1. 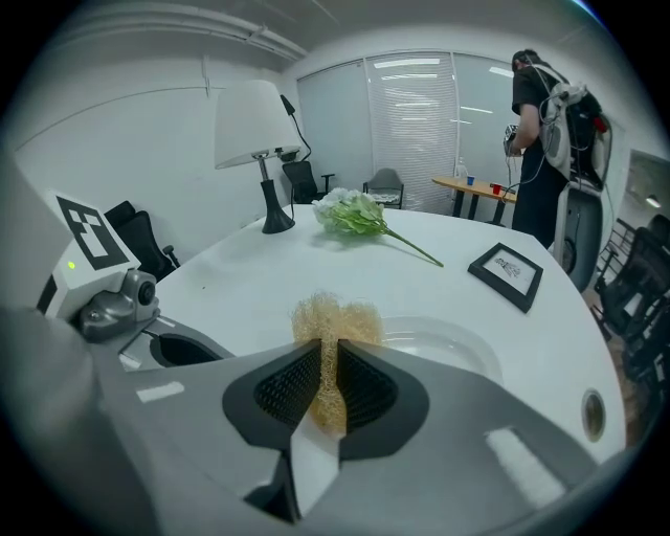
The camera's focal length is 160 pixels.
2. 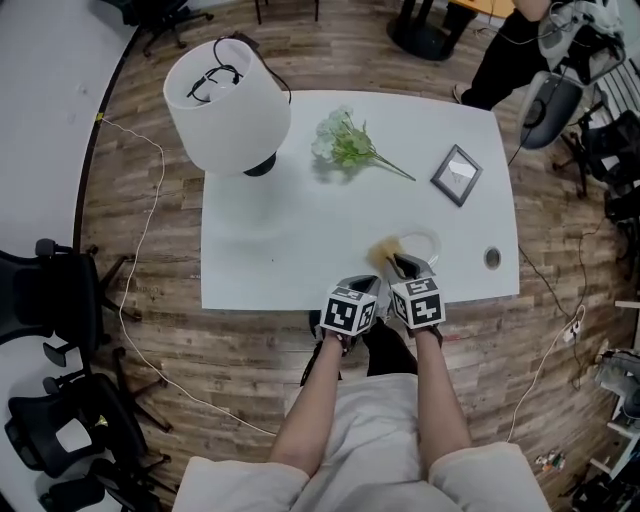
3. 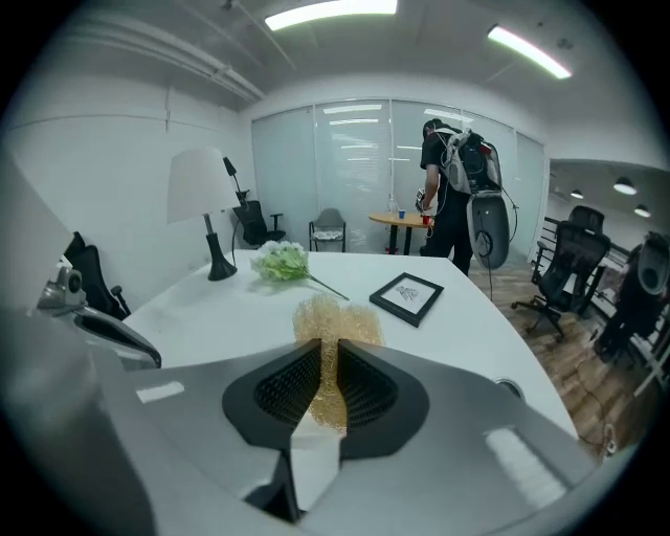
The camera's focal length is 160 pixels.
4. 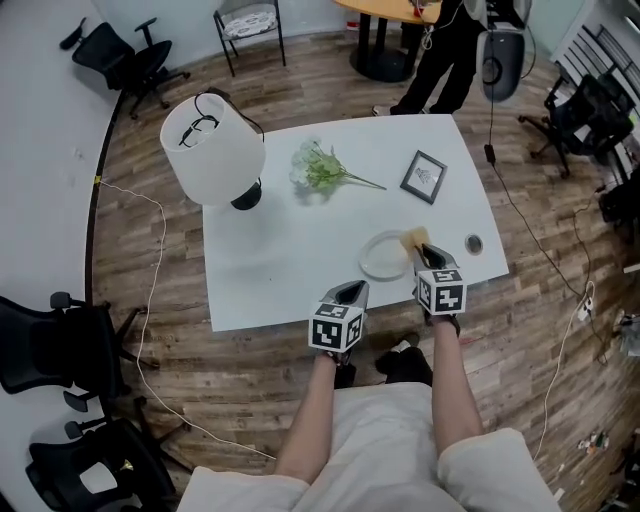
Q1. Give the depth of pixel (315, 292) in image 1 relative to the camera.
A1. Roughly 8.4 inches.

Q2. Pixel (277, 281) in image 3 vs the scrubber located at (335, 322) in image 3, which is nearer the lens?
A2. The scrubber located at (335, 322) in image 3, I think.

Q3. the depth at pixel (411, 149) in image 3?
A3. The camera is 68.2 inches from pixel (411, 149) in image 3.

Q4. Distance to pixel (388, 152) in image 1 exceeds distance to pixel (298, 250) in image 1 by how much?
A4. 55.6 inches more distance.

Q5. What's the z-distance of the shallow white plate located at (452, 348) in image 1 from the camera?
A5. 4.9 inches or so.

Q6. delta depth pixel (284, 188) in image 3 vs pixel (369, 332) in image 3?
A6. Around 85.4 inches deeper.

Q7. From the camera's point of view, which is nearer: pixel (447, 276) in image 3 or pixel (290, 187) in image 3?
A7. Pixel (447, 276) in image 3 is in front.

